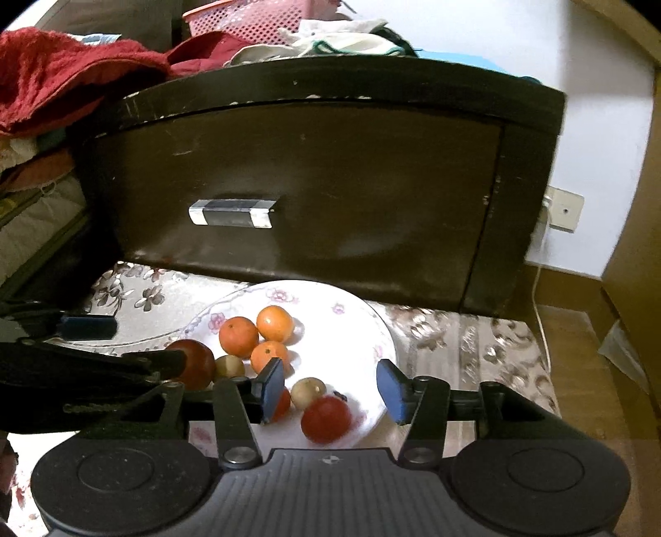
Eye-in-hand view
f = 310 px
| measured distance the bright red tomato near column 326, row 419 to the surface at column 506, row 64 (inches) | 25.0 |
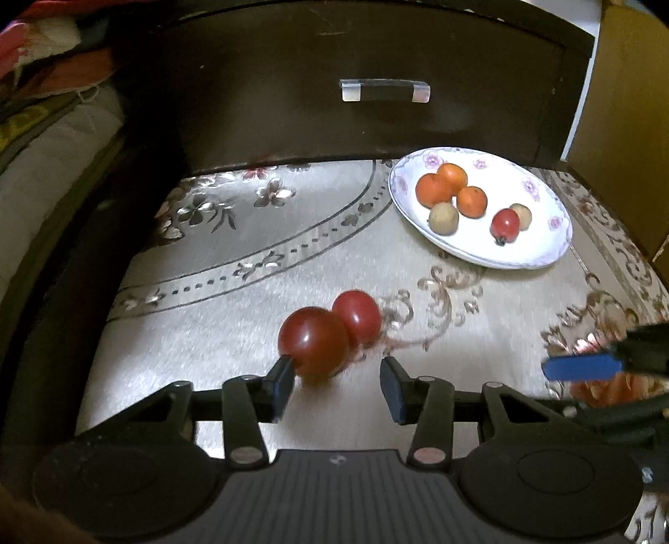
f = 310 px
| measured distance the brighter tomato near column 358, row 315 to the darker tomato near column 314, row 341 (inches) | 1.4 |
